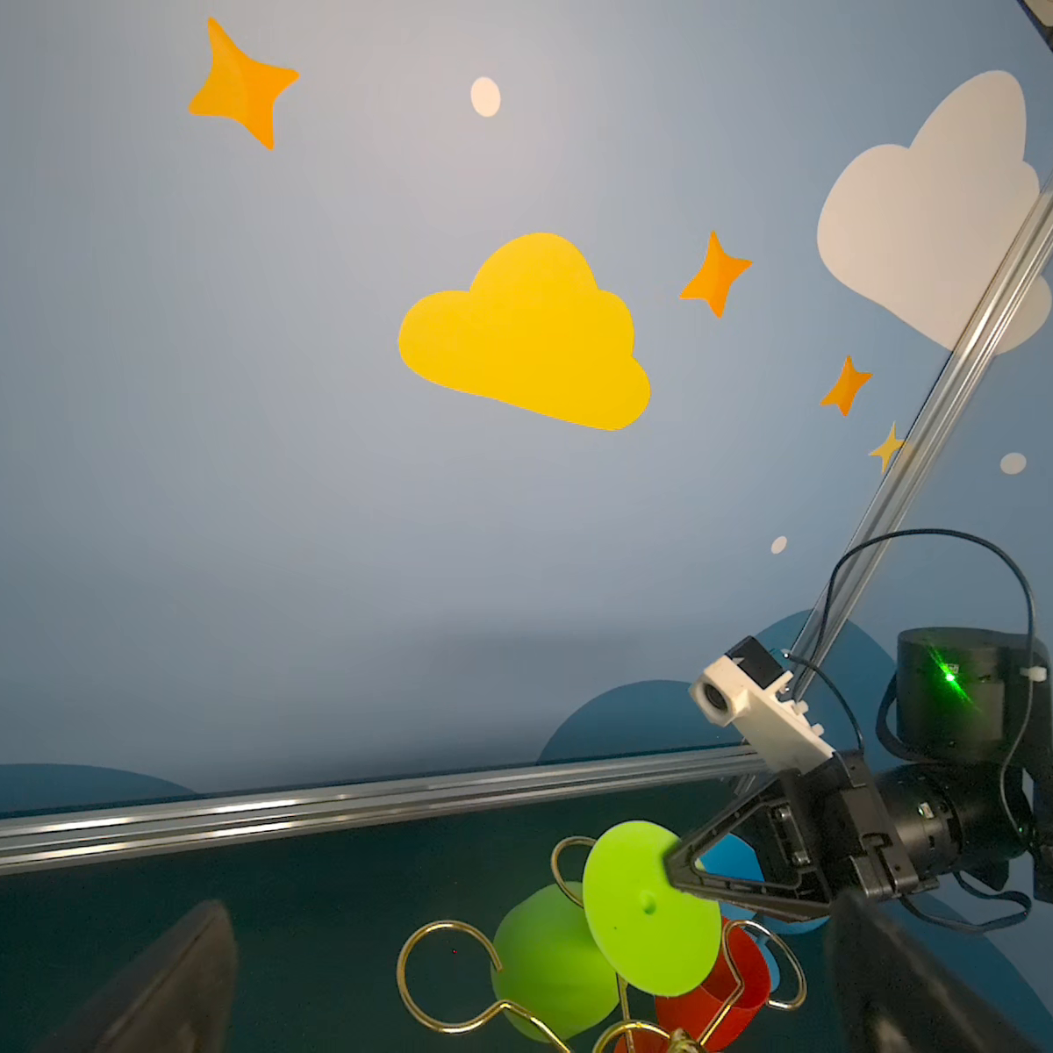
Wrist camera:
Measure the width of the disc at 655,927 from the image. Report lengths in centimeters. 5.0
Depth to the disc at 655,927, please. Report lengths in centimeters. 29.9
